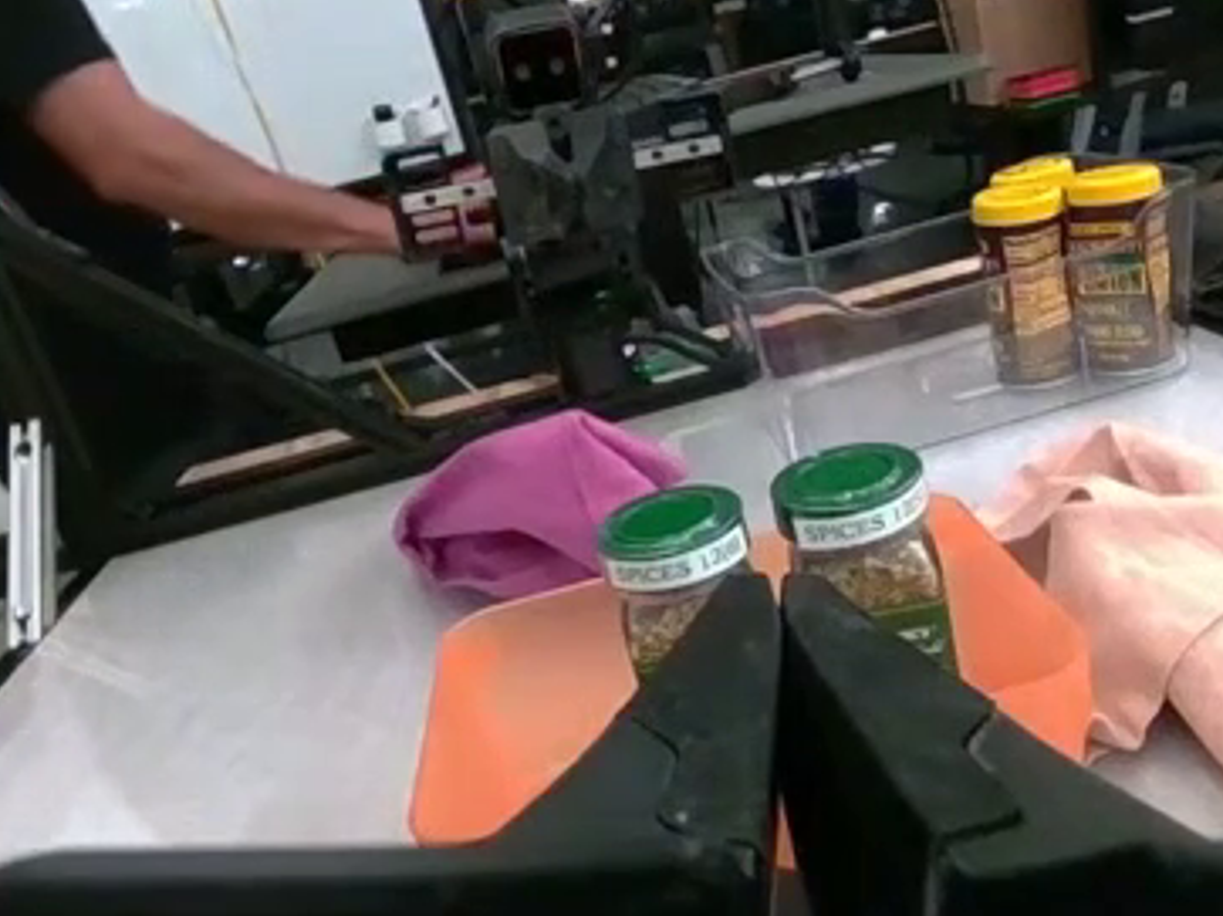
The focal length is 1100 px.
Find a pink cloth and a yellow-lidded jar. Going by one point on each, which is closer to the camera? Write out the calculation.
Pink cloth: at (498, 525), depth ≈ 51.2 cm
Yellow-lidded jar: at (1015, 207), depth ≈ 59.5 cm
Compare the depths: 51.2 < 59.5
Closer to the camera: pink cloth
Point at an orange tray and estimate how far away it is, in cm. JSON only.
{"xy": [535, 681], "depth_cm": 38.2}
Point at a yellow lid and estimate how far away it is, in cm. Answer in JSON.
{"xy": [1113, 187], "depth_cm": 58.5}
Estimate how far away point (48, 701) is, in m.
0.56
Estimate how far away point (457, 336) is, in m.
1.07
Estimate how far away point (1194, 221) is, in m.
0.60
